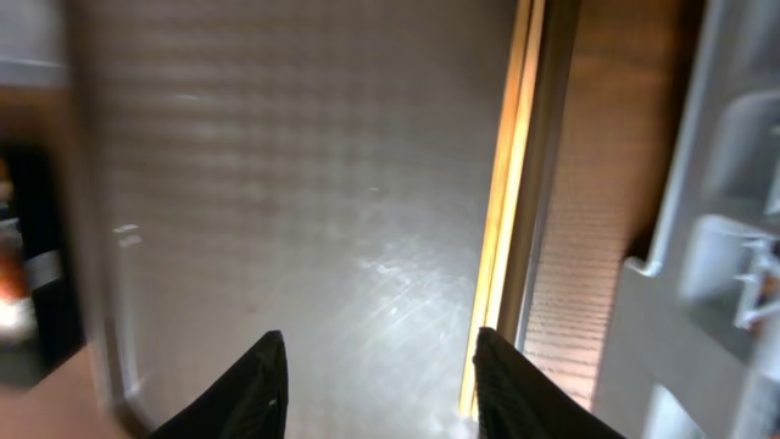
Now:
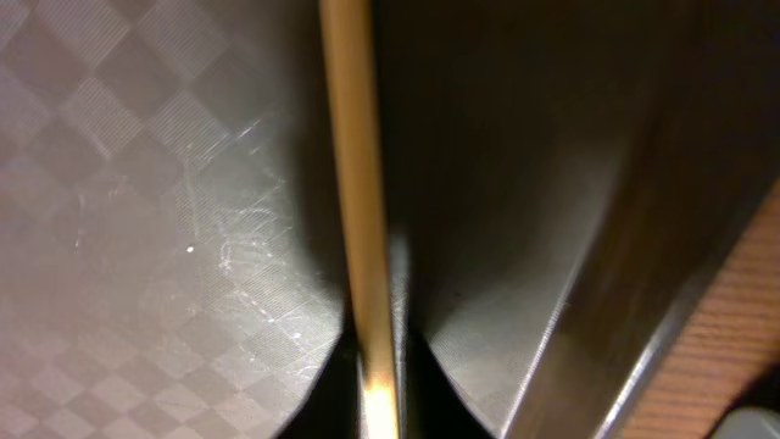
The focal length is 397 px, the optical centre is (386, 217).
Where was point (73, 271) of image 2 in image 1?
[313, 201]
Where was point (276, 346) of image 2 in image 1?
[392, 235]
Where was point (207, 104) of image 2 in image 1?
[374, 129]
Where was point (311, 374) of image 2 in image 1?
[407, 251]
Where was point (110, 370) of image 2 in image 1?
[317, 253]
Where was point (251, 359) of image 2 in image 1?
[381, 243]
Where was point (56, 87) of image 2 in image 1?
[324, 127]
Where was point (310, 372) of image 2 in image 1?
[407, 249]
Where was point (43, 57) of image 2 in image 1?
[322, 118]
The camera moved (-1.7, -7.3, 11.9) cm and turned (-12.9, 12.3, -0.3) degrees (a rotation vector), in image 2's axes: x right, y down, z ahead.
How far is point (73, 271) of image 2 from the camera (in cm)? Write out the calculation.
Match in image 1: (313, 201)
Lens distortion: small
With the camera's turn undone = (313, 201) rotated by (12.9, -12.3, 0.3) degrees = (215, 104)
Parallax in y = 104 - 271 = -167 px
Pixels from centre = 104 - 217 = -113 px
Depth = (focal length * move down - pixels from centre * move ahead) / parallax = (397 * (-7.3) - (-113) * 11.9) / (-167) = (-2898.1 - (-1344.7)) / (-167) = -1553.4 / (-167) = 9.3 cm
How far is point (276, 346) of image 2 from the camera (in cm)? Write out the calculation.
Match in image 1: (392, 235)
Lens distortion: small
With the camera's turn undone = (392, 235) rotated by (12.9, -12.3, 0.3) degrees = (305, 144)
Parallax in y = 144 - 346 = -202 px
Pixels from centre = 144 - 217 = -73 px
Depth = (focal length * move down - pixels from centre * move ahead) / parallax = (397 * (-7.3) - (-73) * 11.9) / (-202) = (-2898.1 - (-868.7)) / (-202) = -2029.4 / (-202) = 10.0 cm
